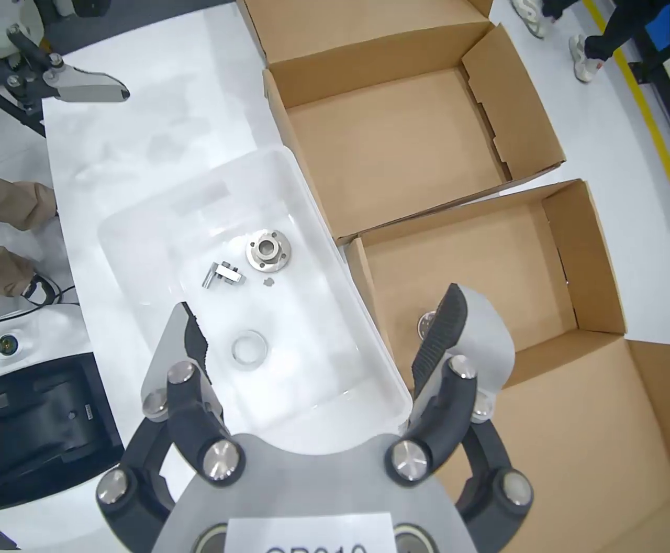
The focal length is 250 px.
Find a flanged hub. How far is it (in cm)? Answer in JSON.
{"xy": [270, 252], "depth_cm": 32.9}
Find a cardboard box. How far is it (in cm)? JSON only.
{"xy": [471, 246], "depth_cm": 35.4}
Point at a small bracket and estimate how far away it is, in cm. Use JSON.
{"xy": [224, 274], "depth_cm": 31.8}
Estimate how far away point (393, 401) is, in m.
0.26
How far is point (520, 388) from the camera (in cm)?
27.8
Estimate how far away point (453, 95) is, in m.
0.36
